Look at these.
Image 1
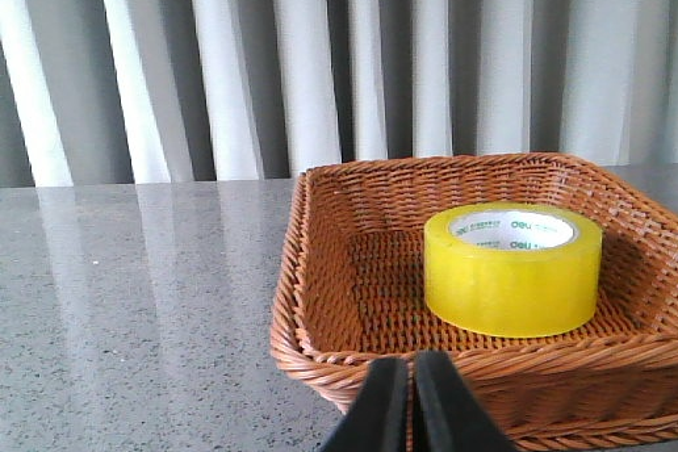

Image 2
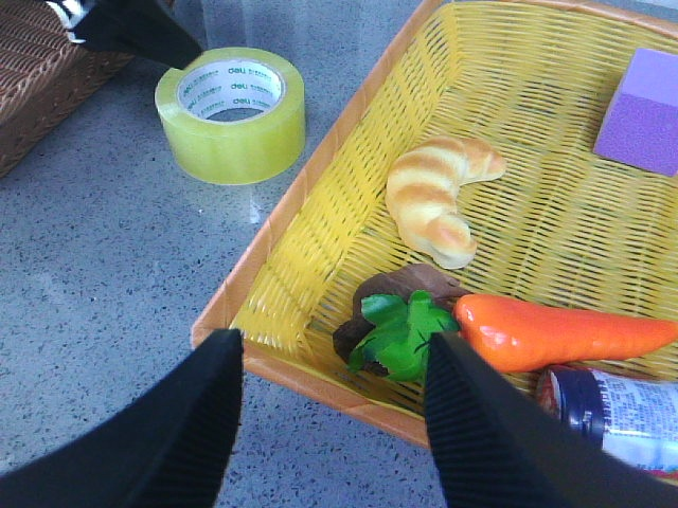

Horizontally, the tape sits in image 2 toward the left.
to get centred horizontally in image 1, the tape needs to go left.
